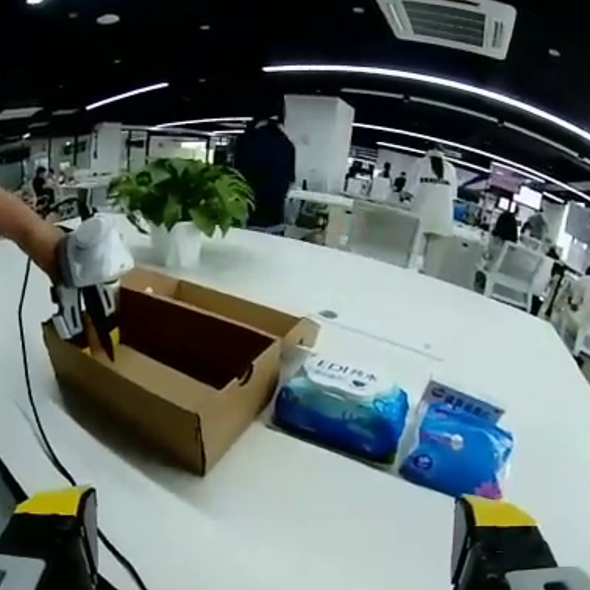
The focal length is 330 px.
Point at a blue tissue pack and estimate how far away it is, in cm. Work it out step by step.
Position in the image: (333, 403)
Endpoints: (281, 386), (404, 427)
Size in pixels = √((404 - 281)² + (427 - 386)²) = 130 px
Real size ≈ 14.4 cm
Depth = focal length · real size / size in pixels = 330 · 14.4 / 130 = 36.6 cm
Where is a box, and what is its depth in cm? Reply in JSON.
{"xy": [191, 378], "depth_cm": 44.4}
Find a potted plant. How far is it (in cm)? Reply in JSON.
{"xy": [188, 199], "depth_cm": 72.9}
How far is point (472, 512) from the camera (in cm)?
8.3
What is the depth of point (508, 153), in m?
4.195
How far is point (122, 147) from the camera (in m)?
4.906
